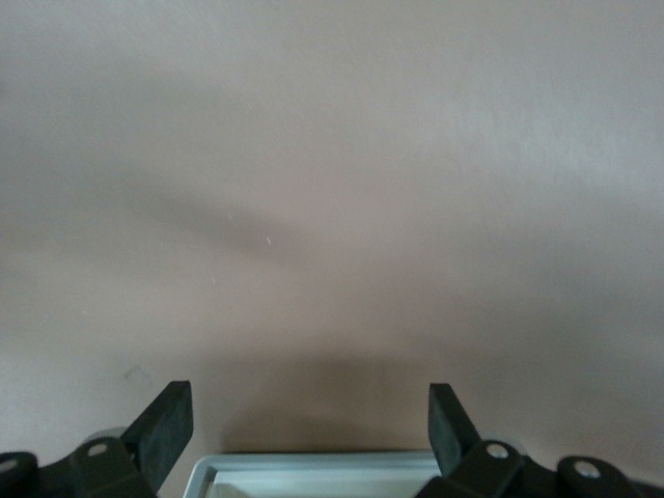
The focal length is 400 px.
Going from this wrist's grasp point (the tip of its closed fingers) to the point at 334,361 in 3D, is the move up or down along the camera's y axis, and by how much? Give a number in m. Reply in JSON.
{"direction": "down", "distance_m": 0.035}

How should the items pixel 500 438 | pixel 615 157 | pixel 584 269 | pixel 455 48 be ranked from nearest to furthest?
pixel 455 48
pixel 615 157
pixel 584 269
pixel 500 438

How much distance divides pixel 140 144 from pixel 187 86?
0.057 m

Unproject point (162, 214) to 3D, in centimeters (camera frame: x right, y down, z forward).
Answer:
(-13.8, -3.1, 32.0)

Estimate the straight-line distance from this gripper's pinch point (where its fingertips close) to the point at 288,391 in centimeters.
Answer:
22.0

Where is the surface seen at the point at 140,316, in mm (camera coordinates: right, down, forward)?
(-169, 55, 348)

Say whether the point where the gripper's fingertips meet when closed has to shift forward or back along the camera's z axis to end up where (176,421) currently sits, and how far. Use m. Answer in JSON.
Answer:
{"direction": "back", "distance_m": 0.026}

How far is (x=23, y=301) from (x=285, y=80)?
0.292 metres

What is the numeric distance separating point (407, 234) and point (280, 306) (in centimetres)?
12.3

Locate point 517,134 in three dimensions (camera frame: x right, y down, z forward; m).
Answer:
(0.137, -0.090, 0.302)

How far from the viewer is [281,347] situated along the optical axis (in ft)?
1.172

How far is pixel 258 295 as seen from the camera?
1.121 feet

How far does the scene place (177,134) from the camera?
30.2 centimetres

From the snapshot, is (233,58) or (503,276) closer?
(233,58)

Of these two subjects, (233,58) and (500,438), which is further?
(500,438)

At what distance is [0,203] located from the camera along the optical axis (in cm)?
31.8

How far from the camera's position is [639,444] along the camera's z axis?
391 millimetres

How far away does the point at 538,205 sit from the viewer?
31.9 centimetres

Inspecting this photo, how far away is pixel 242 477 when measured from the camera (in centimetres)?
36.8

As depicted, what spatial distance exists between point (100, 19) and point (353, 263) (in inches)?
9.98

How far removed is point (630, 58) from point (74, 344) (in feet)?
1.651

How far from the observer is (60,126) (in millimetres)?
300

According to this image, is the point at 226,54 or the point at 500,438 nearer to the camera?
the point at 226,54

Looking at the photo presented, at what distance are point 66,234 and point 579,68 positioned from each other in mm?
415

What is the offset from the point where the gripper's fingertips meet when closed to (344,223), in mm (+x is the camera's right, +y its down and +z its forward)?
(18, -86, 159)

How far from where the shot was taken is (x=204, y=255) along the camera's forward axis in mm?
331

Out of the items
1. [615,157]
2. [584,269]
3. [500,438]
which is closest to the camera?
[615,157]
